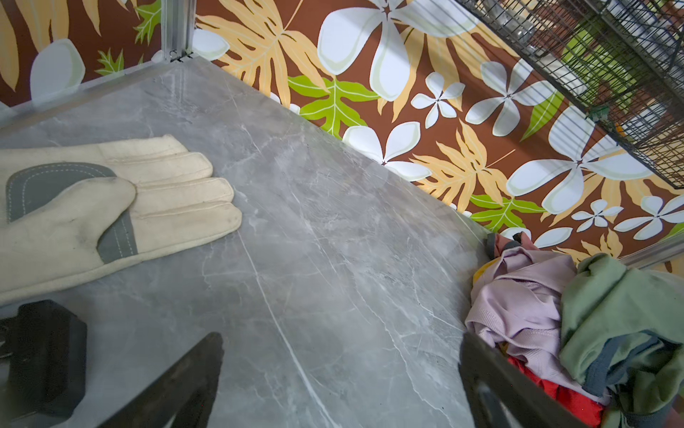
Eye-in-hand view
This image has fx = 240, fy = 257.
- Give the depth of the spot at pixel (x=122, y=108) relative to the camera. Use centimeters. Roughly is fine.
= 30
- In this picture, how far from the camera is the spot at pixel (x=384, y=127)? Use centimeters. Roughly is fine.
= 53
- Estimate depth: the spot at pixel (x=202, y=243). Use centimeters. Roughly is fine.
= 24
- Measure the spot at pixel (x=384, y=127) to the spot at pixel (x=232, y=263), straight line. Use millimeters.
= 417
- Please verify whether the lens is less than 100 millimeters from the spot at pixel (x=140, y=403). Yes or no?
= Yes.
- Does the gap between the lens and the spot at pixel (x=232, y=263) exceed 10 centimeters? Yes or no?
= Yes.
